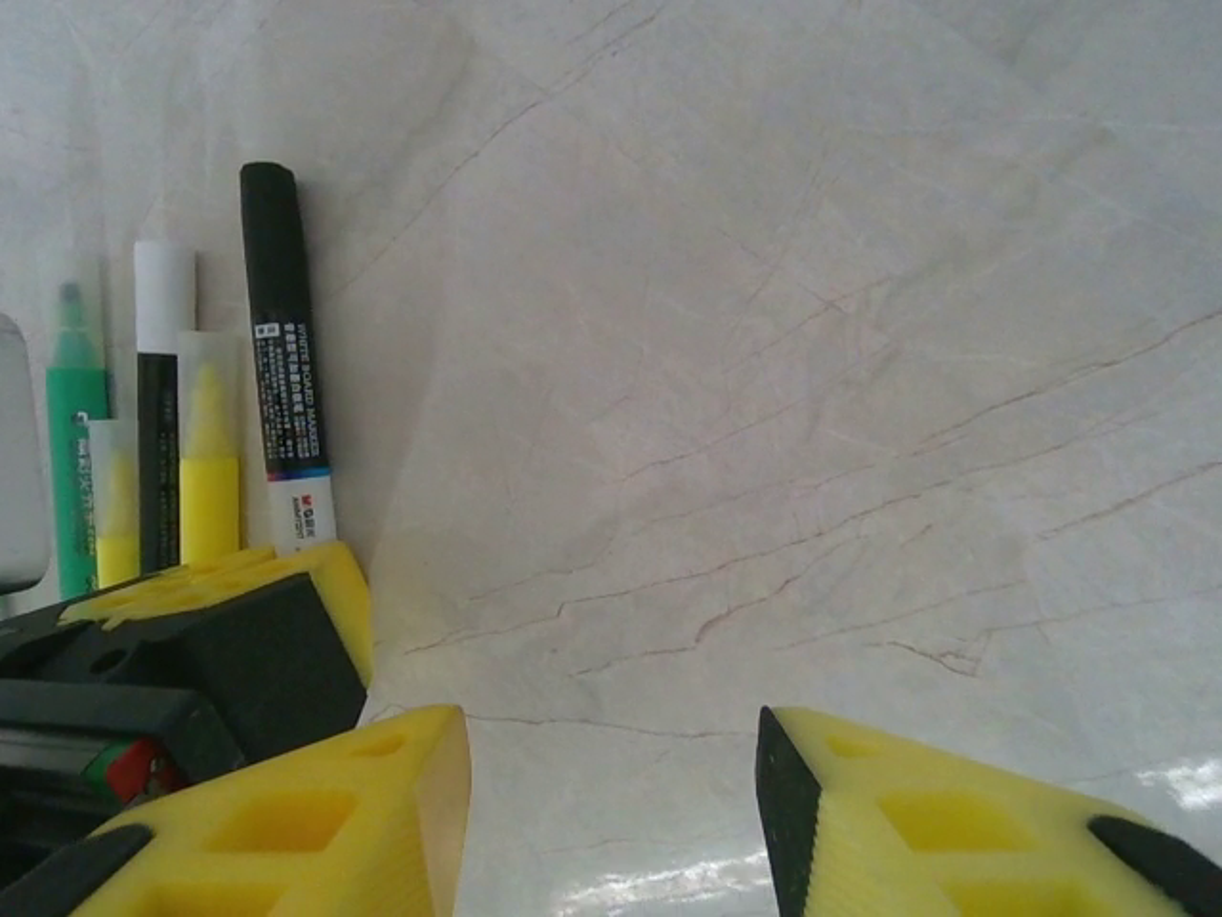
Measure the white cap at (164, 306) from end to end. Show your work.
True size ≈ 3.1 cm
Edges: (164, 241), (164, 352)
Apparent size = 352 - 241 = 111 px
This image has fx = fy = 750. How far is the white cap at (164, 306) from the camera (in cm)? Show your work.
Distance = focal length · true size / apparent size = 750 · 3.1 / 111 = 20.9 cm
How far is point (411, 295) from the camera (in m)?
0.193
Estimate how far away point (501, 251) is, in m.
0.183
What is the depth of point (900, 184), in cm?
15.0
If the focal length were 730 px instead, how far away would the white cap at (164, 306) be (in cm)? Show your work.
Distance = focal length · true size / apparent size = 730 · 3.1 / 111 = 20.4 cm
